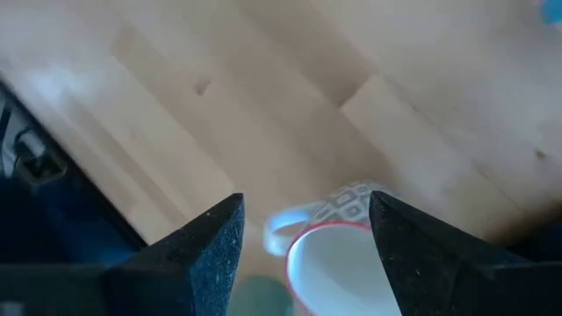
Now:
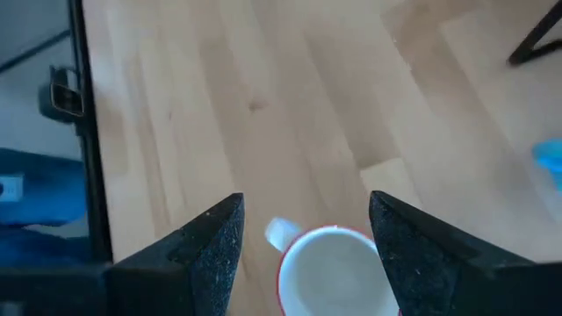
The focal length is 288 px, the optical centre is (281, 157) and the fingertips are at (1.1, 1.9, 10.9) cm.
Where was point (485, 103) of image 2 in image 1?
out of view
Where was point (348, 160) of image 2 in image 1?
[323, 103]
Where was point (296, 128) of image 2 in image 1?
[253, 93]
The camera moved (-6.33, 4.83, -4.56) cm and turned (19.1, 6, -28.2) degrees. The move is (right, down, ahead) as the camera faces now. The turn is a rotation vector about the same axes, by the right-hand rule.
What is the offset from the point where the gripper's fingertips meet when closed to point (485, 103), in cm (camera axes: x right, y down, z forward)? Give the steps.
Match in image 1: out of view, so can't triangulate
Depth by eye ≈ 28.2 cm
Right of the camera ≈ 20.2 cm
Down from the camera ≈ -5.4 cm
From the fingertips = (right, down, depth) - fingertips = (20.2, -5.4, 28.2) - (1.1, 1.9, 10.9) = (19.1, -7.3, 17.3) cm
Between the fingers? no
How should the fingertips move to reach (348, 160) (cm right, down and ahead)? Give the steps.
Match in image 1: (323, 103)
Lens distortion: small
Corrected for the turn = (323, 103) rotated by (-19.1, -6, 28.2) degrees = (291, 215)
Shift in x = 291 - 348 = -57 px
Pixels from centre = 291 - 281 = 10 px
Depth = (focal length * move right - pixels from centre * move ahead) / shift = (288 * (-6.33) - 10 * (-4.56)) / (-57) = (-1823.04 - (-45.6)) / (-57) = -1777.44 / (-57) = 31.2 cm
Right of the camera = (x - centre x) * depth / focal length = (348 - 281) * 31.2 / 288 = 7.3 cm
Down from the camera = (y - centre y) * depth / focal length = (160 - 157) * 31.2 / 288 = 0.3 cm
From the fingertips = (right, down, depth) - fingertips = (7.3, 0.3, 31.2) - (1.1, 1.9, 10.9) = (6.2, -1.6, 20.3) cm
Between the fingers? no
